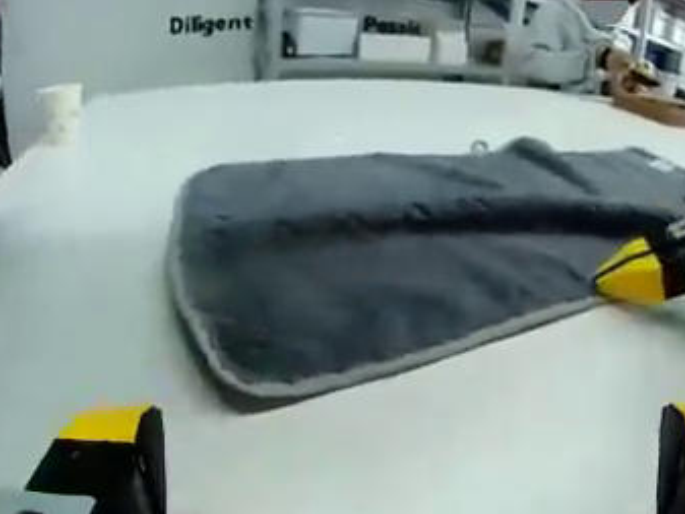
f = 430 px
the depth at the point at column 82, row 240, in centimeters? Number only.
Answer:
30.3
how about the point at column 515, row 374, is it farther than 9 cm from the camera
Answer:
yep
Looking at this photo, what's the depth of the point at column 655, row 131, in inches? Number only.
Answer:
34.8
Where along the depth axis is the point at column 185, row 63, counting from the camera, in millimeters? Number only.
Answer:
2388
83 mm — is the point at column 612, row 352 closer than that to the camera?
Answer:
nope
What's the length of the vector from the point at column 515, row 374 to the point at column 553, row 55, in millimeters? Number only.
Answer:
1572
